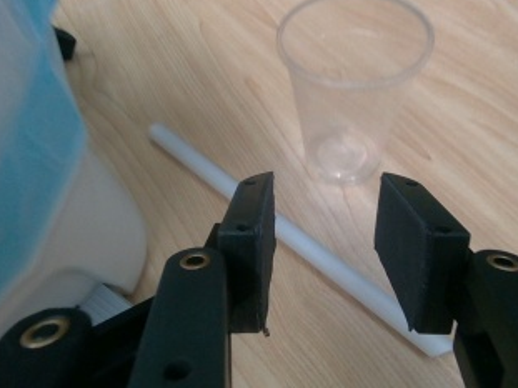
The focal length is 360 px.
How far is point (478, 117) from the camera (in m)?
0.254
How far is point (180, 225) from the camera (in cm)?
22.6
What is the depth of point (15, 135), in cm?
10.4
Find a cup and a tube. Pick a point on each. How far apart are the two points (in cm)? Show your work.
Cup: at (353, 84), depth ≈ 15.1 cm
Tube: at (288, 238), depth ≈ 21.3 cm
Offset in the image plane ≈ 7.8 cm
Depth offset = 21.3 - 15.1 = 6.2 cm
Straight-line distance = sqrt(offset in the image plane^2 + depth offset^2) = sqrt(7.8^2 + 6.2^2) = 10.0 cm
